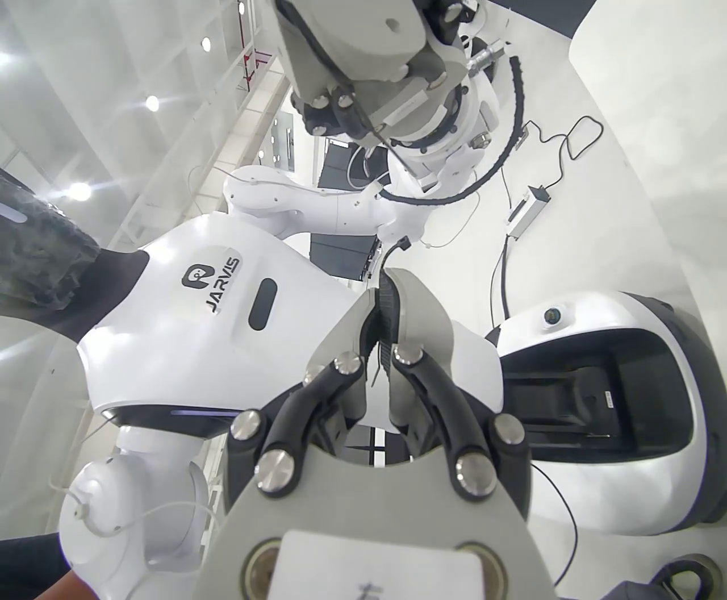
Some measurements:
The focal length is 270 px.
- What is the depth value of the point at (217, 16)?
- 434.8 cm.
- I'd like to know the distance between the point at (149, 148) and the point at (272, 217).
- 497.9 cm.
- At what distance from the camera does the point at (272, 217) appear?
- 48.5 cm.
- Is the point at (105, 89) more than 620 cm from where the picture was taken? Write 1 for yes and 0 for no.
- 0
